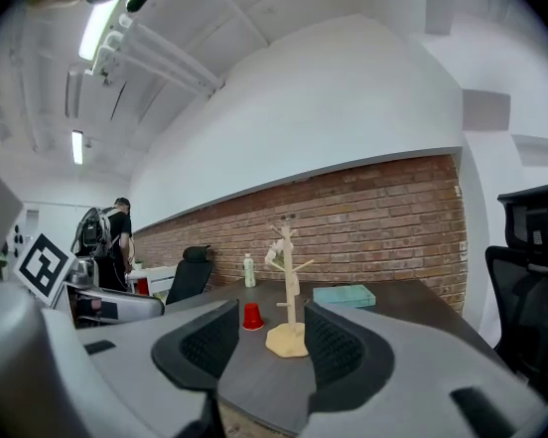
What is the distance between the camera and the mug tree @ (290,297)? 0.377 meters.
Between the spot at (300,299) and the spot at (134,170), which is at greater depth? The spot at (134,170).
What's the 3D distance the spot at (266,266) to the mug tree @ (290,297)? 0.721 meters.
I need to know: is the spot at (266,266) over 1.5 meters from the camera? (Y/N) N.
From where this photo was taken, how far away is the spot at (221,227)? 1.341 meters.
